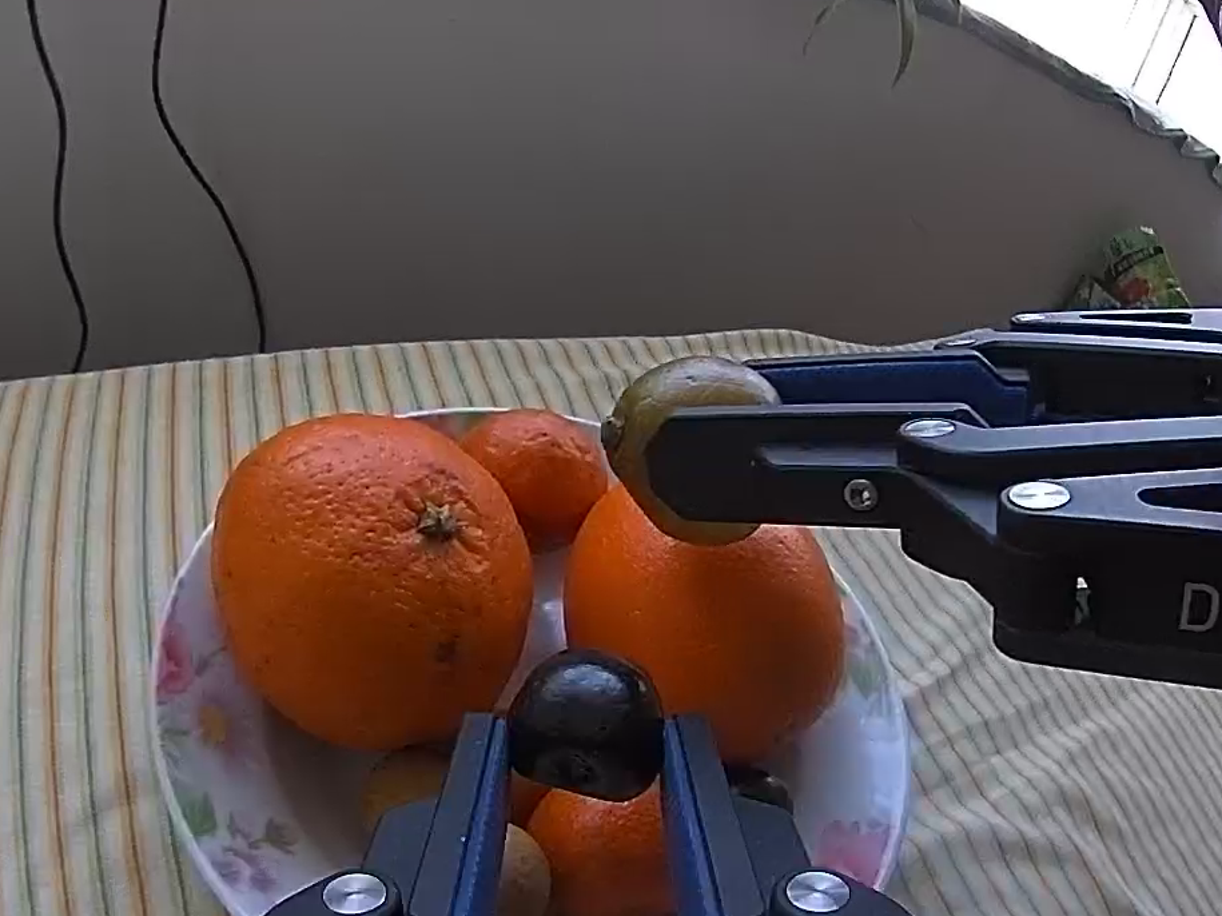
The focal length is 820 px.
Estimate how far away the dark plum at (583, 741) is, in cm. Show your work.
True size ≈ 2.1 cm
Endpoints: (572, 792), (603, 654)
Size in pixels = √((603 − 572)² + (792 − 654)²) = 141 px
Distance from the camera = focal length × true size ÷ size in pixels = 820 × 2.1 ÷ 141 = 12.2 cm
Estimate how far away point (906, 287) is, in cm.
62.6
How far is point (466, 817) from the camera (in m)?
0.091
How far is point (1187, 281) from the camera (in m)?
0.784
